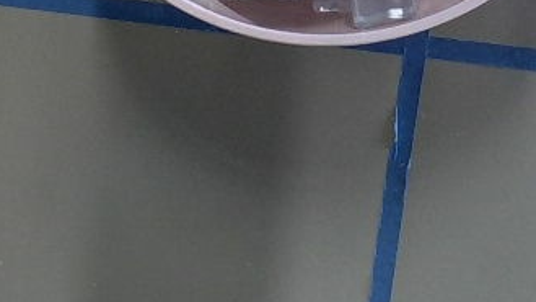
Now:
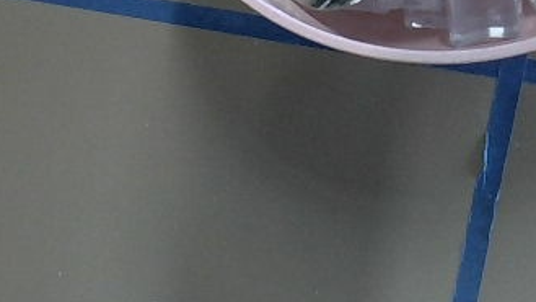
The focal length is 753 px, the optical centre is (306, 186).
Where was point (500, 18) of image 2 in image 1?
[399, 1]
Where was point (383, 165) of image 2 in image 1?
[303, 142]
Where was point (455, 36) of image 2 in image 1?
[359, 19]
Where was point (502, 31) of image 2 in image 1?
[401, 13]
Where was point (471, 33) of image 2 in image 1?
[373, 15]
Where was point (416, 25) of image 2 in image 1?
[323, 9]
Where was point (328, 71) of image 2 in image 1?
[246, 55]
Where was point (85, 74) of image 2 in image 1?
[12, 69]
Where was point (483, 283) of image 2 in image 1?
[400, 245]
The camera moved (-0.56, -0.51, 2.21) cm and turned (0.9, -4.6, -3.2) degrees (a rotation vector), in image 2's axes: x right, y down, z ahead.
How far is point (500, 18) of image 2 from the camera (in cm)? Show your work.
Match in image 1: (399, 1)
Lens distortion: small
Corrected for the turn = (399, 1) rotated by (-0.9, 4.6, 3.2) degrees = (471, 18)
Disparity in x = 471 - 500 = -29 px
Pixels from centre = 471 - 306 = 165 px
Depth = (focal length × move right - pixels from centre × move ahead) / disparity = (753 × (-0.56) - 165 × 2.21) / (-29) = (-421.68 - 364.65) / (-29) = -786.33 / (-29) = 27.1 cm
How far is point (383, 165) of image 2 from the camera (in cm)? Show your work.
Match in image 1: (303, 142)
Lens distortion: small
Corrected for the turn = (303, 142) rotated by (-0.9, 4.6, 3.2) degrees = (366, 155)
Disparity in x = 366 - 383 = -17 px
Pixels from centre = 366 - 306 = 60 px
Depth = (focal length × move right - pixels from centre × move ahead) / disparity = (753 × (-0.56) - 60 × 2.21) / (-17) = (-421.68 - 132.6) / (-17) = -554.28 / (-17) = 32.6 cm
